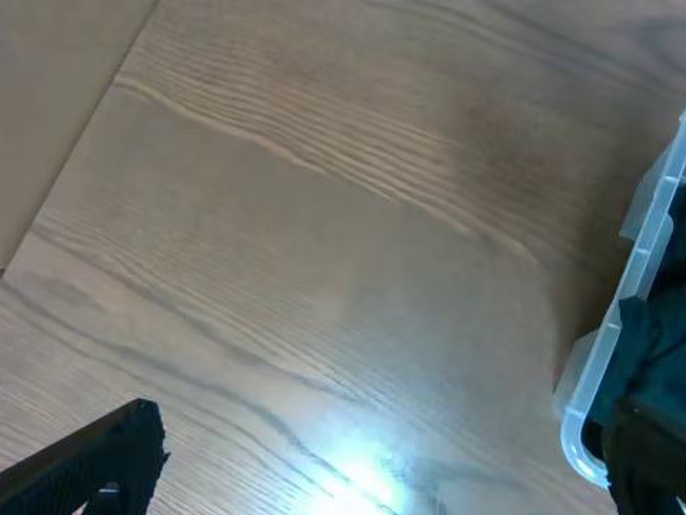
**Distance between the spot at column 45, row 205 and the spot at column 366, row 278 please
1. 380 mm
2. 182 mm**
1

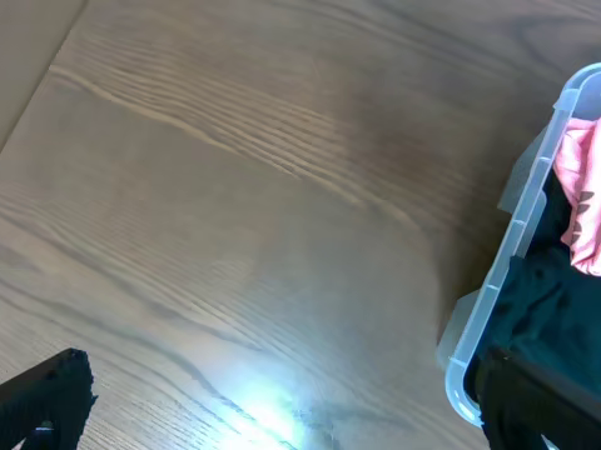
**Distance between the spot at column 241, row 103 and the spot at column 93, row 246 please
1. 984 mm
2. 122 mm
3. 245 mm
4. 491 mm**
3

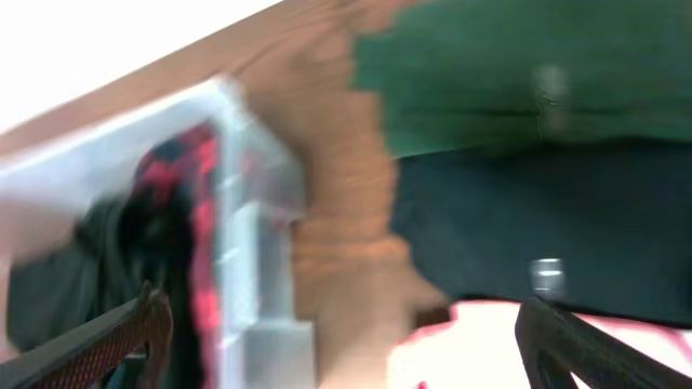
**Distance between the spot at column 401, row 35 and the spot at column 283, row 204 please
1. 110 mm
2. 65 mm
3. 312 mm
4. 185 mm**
4

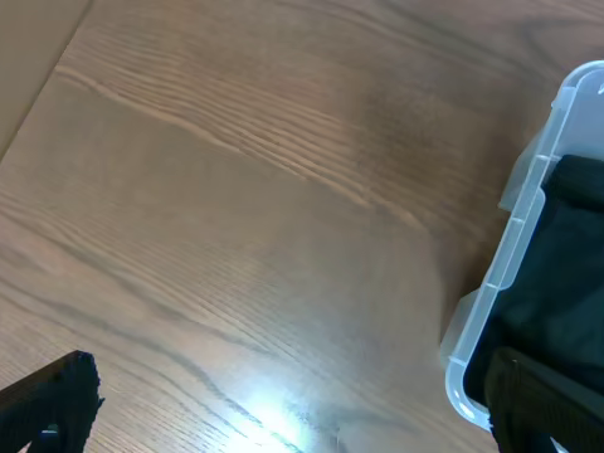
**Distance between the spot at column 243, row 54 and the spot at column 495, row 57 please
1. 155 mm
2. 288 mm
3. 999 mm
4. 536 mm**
2

